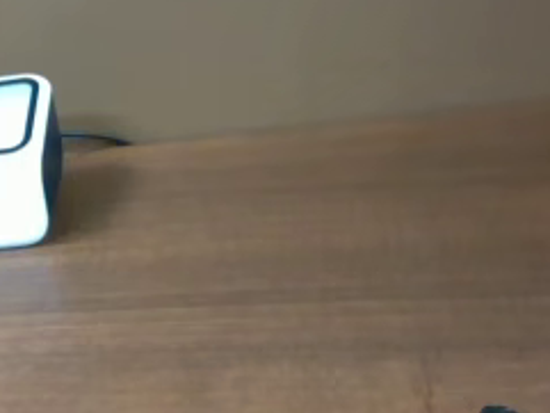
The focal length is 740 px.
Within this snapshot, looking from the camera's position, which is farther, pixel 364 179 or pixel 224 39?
pixel 224 39

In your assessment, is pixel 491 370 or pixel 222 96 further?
pixel 222 96

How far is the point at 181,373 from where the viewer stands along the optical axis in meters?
0.382

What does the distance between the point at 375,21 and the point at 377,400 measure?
0.327 m

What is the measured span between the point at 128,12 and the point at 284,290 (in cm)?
26.8

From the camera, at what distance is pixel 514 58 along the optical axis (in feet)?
2.014

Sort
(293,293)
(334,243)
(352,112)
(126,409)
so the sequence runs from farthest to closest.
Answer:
(352,112) → (334,243) → (293,293) → (126,409)

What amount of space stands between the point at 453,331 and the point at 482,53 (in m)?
0.285

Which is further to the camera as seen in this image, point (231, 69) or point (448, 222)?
point (231, 69)

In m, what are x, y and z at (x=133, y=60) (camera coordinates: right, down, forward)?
(-0.115, -0.119, 0.592)

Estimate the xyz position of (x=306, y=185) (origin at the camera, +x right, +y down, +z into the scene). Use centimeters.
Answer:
(2.0, -1.5, 54.2)

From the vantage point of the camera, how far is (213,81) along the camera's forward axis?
605 millimetres

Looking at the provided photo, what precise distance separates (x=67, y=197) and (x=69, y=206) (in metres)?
0.018

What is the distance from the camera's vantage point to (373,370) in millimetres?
378

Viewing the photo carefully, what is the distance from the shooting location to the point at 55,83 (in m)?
0.596

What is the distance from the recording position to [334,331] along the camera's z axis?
40.4 centimetres

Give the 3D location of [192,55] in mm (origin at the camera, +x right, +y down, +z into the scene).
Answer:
(-67, -122, 594)

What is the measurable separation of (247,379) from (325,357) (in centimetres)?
4.1

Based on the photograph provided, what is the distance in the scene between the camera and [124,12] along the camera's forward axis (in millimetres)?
570

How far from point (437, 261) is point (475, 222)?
4.8 centimetres

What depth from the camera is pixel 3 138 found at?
19.41 inches

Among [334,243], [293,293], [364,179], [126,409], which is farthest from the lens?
[364,179]

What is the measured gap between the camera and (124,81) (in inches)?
23.62
